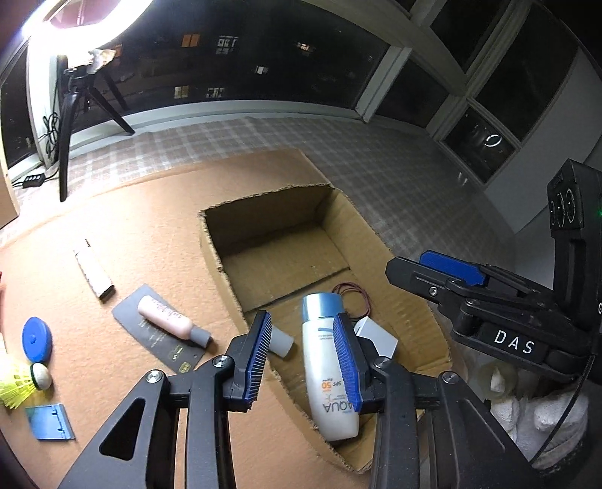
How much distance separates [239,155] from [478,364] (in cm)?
55.8

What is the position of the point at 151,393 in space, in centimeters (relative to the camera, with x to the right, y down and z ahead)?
(-5.3, 4.8, 5.7)

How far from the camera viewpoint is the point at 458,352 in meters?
0.285

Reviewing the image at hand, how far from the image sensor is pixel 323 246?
29.3cm

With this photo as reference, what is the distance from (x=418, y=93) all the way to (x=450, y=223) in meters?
0.709

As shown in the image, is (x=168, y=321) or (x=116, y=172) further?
(x=116, y=172)

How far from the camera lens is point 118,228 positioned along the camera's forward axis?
0.695 feet

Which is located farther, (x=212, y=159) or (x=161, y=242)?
(x=212, y=159)

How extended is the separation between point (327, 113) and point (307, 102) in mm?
72

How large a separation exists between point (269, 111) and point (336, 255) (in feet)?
1.412

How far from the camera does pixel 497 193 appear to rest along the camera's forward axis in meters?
0.914

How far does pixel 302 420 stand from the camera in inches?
5.41

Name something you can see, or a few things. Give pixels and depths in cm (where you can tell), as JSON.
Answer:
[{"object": "open cardboard box", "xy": [271, 226], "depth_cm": 27.0}, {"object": "small white block", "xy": [380, 339], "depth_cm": 21.8}, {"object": "flat white stick", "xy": [92, 271]}, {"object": "white AQUA sunscreen bottle", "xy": [326, 372], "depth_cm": 17.9}, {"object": "small grey cylinder", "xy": [282, 340], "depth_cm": 20.3}, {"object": "dark card", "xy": [158, 331], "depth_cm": 17.8}]

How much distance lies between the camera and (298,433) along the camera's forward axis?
17.1 cm

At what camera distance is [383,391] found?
0.213 feet

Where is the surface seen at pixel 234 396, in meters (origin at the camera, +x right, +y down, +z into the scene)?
(-0.023, 0.048, 0.067)

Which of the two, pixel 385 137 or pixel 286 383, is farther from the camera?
pixel 385 137

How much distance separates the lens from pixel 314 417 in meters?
0.159
